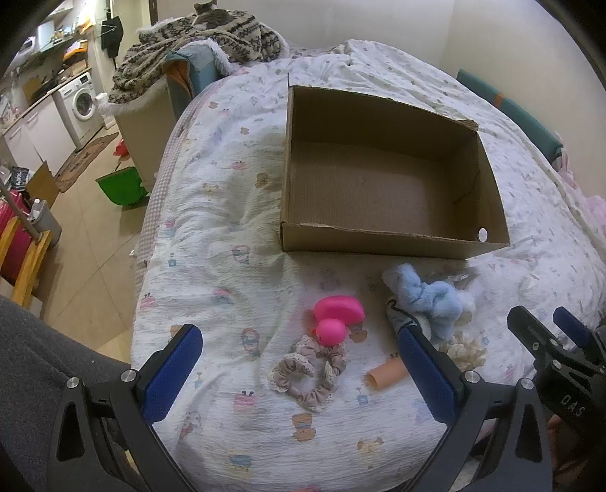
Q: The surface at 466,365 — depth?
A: 17.0 cm, roughly.
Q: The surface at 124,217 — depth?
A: 92.3 cm, roughly.
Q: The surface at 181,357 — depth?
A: 8.2 cm, roughly.
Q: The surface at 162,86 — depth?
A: 45.2 cm, roughly.
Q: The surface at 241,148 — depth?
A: 36.1 cm, roughly.
